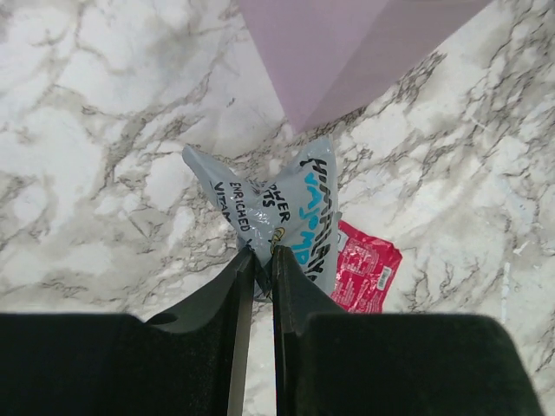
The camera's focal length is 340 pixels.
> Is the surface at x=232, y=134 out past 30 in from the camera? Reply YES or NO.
NO.
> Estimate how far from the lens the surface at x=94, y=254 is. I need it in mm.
309 mm from the camera.
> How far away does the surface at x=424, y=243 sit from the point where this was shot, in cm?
Depth: 33.4 cm.
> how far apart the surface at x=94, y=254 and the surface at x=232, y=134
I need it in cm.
roughly 16.8 cm
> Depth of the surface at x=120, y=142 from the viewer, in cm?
Maybe 31.0 cm.
